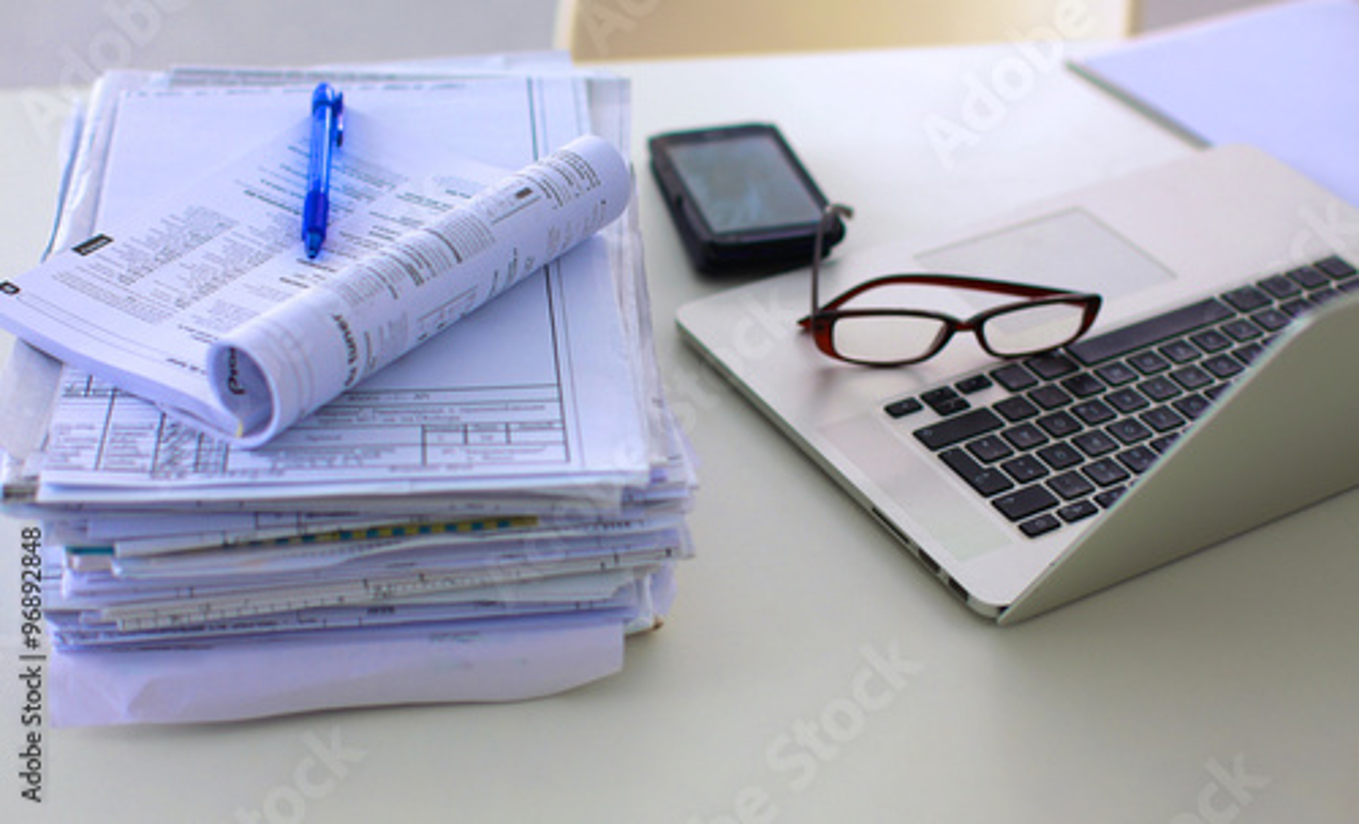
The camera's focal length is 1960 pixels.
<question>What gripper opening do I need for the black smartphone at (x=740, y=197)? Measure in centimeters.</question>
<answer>Close to 7.4 centimeters.</answer>
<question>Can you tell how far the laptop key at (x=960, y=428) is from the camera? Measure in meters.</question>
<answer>0.809 meters, roughly.</answer>
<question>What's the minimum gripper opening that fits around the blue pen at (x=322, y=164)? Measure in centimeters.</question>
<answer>Roughly 0.9 centimeters.</answer>
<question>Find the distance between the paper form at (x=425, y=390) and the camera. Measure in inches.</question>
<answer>Close to 28.4 inches.</answer>
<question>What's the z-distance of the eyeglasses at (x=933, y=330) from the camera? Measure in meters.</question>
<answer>0.857 meters, roughly.</answer>
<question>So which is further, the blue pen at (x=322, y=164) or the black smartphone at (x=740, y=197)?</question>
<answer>The farther one is the black smartphone.</answer>
